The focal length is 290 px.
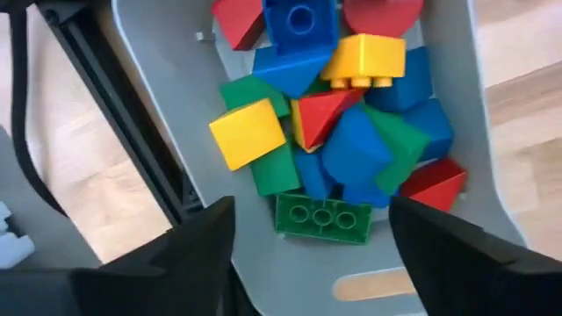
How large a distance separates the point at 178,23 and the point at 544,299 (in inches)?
7.00

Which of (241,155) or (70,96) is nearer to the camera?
(241,155)

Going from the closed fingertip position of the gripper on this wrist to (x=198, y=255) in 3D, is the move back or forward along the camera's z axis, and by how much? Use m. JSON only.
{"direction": "back", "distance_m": 0.039}

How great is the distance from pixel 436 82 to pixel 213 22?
145mm

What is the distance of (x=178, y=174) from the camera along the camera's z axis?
225 millimetres

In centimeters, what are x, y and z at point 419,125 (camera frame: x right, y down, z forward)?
(8.2, -2.1, 17.0)

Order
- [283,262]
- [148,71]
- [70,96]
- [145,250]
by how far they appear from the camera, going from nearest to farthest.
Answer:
[145,250], [148,71], [283,262], [70,96]

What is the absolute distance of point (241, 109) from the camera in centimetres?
16.3

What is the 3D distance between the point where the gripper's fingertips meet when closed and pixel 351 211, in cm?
8.2

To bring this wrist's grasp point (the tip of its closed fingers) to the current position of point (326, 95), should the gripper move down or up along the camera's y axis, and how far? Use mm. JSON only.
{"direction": "up", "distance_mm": 54}

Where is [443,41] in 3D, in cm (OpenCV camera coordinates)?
(8.5, -6.3, 14.9)

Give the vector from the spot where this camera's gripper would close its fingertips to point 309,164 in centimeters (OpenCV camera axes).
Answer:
(0.6, -1.7, 6.2)

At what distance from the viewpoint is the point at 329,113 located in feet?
0.50

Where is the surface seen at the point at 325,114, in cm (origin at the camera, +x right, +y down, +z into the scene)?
(2.2, -2.5, 15.2)

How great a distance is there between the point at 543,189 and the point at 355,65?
0.575ft

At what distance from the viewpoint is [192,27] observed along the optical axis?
16.7 cm

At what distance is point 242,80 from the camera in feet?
0.56

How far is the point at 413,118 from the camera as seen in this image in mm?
172

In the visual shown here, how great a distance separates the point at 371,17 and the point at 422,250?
112mm

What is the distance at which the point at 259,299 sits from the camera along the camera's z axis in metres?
0.17

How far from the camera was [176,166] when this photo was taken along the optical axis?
0.23 metres

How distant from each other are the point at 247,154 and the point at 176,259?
0.364ft

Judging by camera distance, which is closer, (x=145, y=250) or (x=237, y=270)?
(x=145, y=250)

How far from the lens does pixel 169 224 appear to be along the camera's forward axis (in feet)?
0.86

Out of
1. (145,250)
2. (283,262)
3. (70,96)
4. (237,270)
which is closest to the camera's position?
(145,250)

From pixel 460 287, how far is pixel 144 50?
0.473 ft

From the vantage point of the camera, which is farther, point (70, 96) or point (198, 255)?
point (70, 96)
